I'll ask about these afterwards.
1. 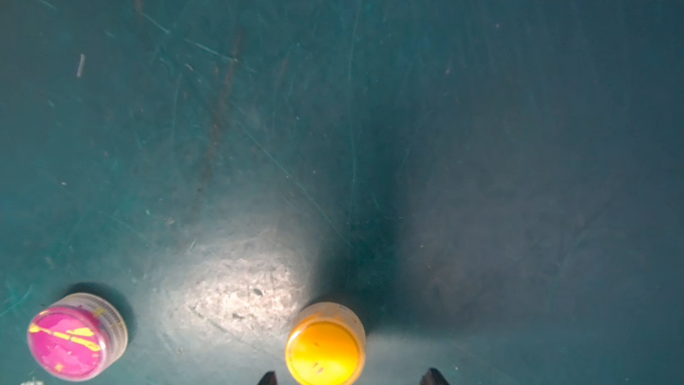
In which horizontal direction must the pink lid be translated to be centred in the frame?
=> right
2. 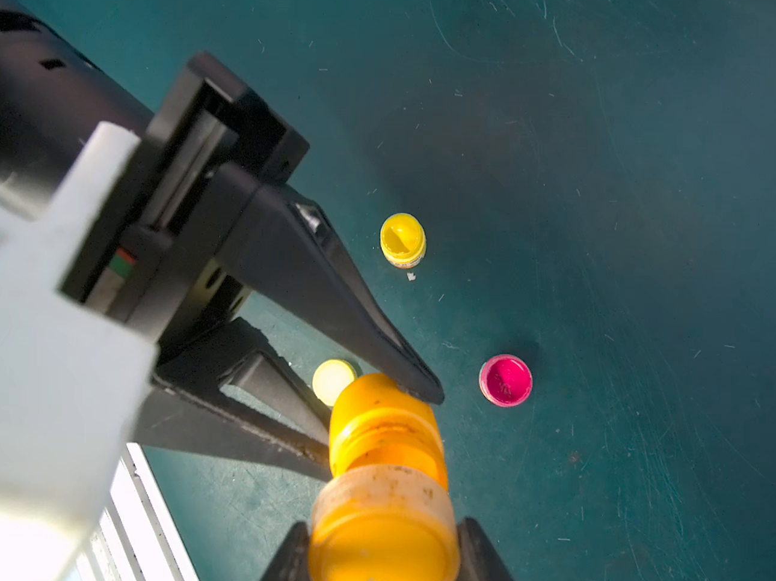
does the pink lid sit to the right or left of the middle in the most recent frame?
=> right
